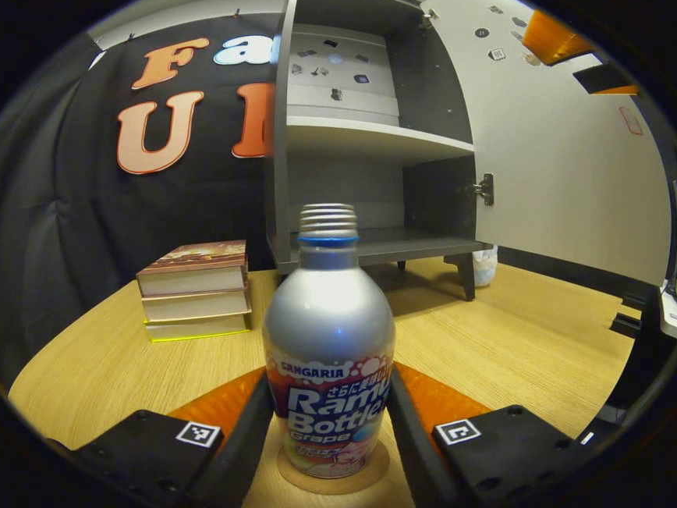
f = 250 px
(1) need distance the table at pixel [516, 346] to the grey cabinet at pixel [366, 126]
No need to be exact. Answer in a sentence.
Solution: Between the table at pixel [516, 346] and the grey cabinet at pixel [366, 126], the distance is 42 centimetres.
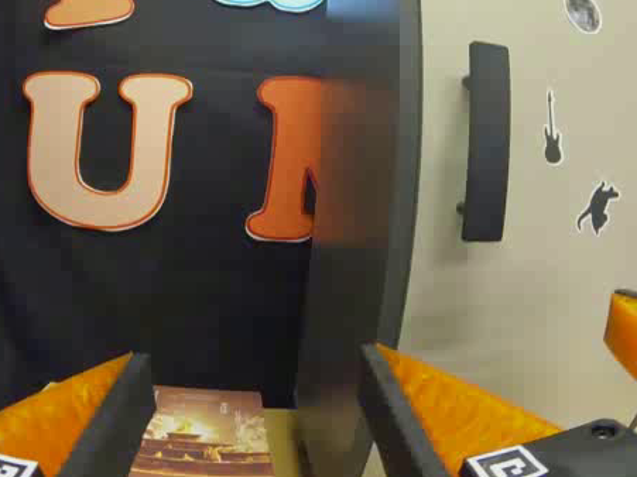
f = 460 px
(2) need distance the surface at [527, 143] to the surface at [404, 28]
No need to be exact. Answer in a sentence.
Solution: Between the surface at [527, 143] and the surface at [404, 28], the distance is 13 centimetres.
